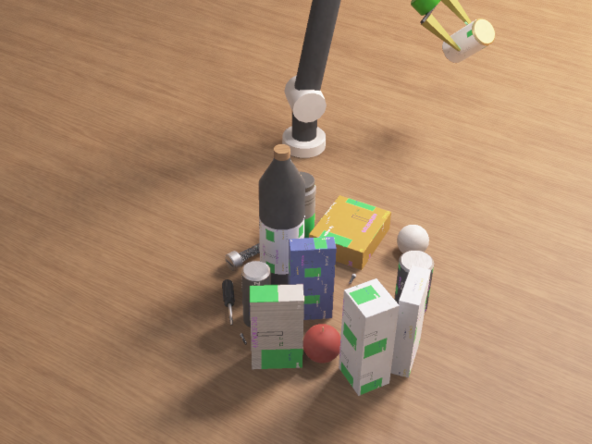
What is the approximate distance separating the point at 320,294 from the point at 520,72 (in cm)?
111.6

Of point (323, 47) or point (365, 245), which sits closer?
point (365, 245)

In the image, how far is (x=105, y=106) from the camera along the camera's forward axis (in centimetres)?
224.1

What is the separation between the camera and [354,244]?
1.76 metres

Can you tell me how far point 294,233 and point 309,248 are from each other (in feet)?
0.33

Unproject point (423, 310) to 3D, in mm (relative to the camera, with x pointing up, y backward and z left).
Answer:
(-158, -1540, -227)

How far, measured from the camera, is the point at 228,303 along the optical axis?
5.507ft

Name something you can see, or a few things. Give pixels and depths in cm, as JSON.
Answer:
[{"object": "ball", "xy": [413, 239], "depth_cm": 176.7}]

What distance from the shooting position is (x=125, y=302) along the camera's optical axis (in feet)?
5.57

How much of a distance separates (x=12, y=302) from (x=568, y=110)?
4.785 ft

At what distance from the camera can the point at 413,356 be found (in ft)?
5.15

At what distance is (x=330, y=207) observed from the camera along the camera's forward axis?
185.5 cm

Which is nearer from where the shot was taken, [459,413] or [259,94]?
[459,413]

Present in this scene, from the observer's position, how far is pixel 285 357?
155.4 centimetres

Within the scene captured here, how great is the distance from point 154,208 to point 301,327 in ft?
1.87

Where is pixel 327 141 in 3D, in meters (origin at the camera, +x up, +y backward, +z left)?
(0.200, -2.134, -0.079)

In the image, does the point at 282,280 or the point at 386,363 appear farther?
the point at 282,280

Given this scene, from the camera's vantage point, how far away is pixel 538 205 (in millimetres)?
1948
